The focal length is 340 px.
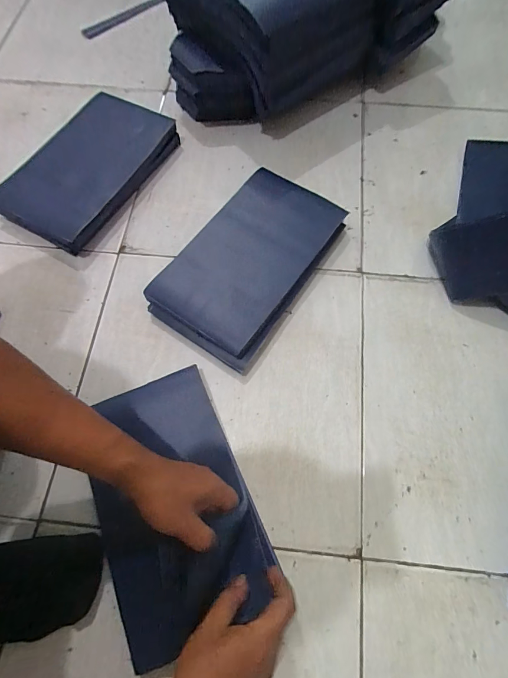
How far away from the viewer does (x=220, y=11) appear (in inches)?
19.39

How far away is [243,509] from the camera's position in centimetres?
38.1

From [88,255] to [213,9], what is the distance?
404mm

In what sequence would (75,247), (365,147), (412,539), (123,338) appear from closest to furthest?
(412,539) → (123,338) → (75,247) → (365,147)

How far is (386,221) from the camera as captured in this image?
1.890 ft

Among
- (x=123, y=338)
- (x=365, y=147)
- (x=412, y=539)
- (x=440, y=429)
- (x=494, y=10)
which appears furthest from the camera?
(x=494, y=10)

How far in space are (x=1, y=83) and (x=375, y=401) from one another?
0.948 meters

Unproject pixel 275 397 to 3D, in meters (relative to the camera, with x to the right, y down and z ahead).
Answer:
(0.031, 0.085, 0.469)

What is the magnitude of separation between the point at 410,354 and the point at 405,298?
0.091 m

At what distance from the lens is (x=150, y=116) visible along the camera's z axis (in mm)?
635

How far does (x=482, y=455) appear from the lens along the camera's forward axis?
1.396 feet

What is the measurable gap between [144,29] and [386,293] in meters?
0.757

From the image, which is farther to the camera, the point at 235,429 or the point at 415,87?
the point at 415,87

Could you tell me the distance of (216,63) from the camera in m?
0.560

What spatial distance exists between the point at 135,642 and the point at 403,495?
350 millimetres

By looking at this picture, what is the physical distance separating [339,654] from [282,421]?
0.863 ft

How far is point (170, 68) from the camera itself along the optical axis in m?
0.641

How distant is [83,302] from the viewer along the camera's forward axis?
538 mm

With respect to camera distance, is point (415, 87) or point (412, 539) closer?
point (412, 539)

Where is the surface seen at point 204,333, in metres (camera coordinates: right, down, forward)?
(-0.069, -0.005, 0.482)

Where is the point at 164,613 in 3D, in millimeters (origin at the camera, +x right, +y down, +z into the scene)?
(-98, 305, 363)

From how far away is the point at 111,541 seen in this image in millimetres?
401

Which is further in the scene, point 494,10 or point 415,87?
point 494,10
